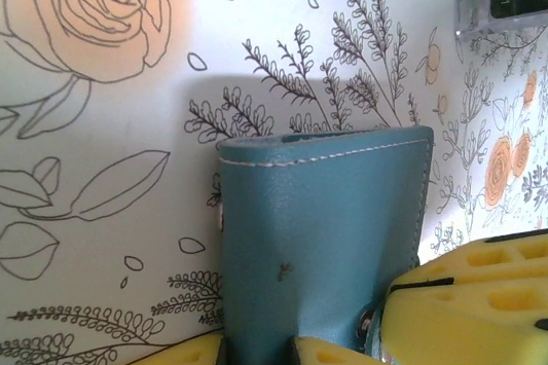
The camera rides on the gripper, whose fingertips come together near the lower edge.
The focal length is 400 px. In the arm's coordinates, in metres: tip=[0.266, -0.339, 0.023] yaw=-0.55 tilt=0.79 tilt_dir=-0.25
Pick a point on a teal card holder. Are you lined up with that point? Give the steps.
Teal card holder: pixel (330, 249)
Going straight down, the gripper lands at: (259, 354)
Error right in the picture ≈ 0.013 m
Error up in the picture ≈ 0.024 m
Picture right, in the arm's axes = (cos(yaw), sin(yaw)) = (cos(-0.55), sin(-0.55)) = (0.853, -0.523)
Picture up, in the arm's axes = (-sin(yaw), cos(yaw)) = (0.523, 0.853)
Move = error right * picture right + error up * picture up = 0.013 * (0.853, -0.523) + 0.024 * (0.523, 0.853) = (0.024, 0.014) m
Target = tip + move = (0.266, -0.339) + (0.024, 0.014) = (0.290, -0.325) m
Distance to move = sqrt(0.024^2 + 0.014^2) = 0.028 m
Lined up (within 0.02 m)? 0.028 >= 0.02, so no
